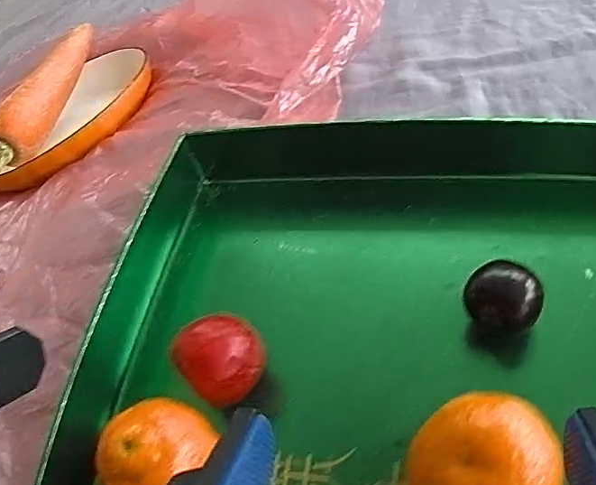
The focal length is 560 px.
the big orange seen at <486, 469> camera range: 12.8 cm
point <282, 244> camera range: 25.0 cm
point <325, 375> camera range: 20.1 cm
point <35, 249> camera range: 29.7 cm
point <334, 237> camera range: 24.5 cm
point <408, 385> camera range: 18.9 cm
